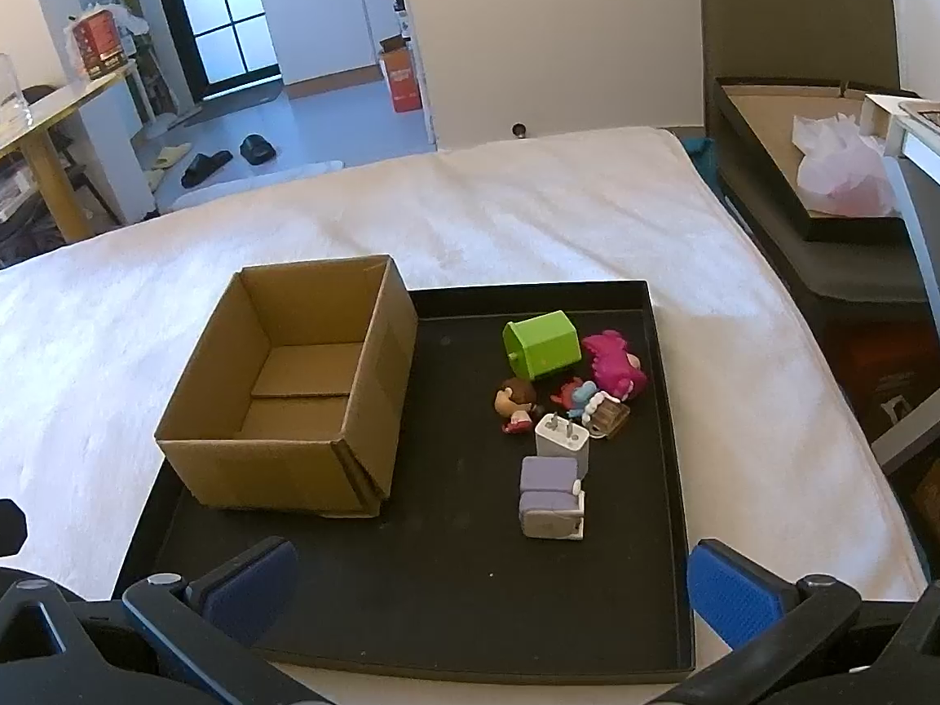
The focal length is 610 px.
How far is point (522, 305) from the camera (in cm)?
56.5
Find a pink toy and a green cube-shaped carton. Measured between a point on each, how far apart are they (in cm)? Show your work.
Pink toy: pixel (616, 370), depth ≈ 47.0 cm
Green cube-shaped carton: pixel (539, 345), depth ≈ 47.8 cm
Gap across the image ≈ 6.4 cm
Depth gap = 47.8 - 47.0 = 0.8 cm
Distance = √(gap across the image² + depth gap²) = √(6.4² + 0.8²) = 6.4 cm
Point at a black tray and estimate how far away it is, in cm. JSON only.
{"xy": [439, 588], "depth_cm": 39.6}
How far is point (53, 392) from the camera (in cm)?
61.0
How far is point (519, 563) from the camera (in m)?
0.402
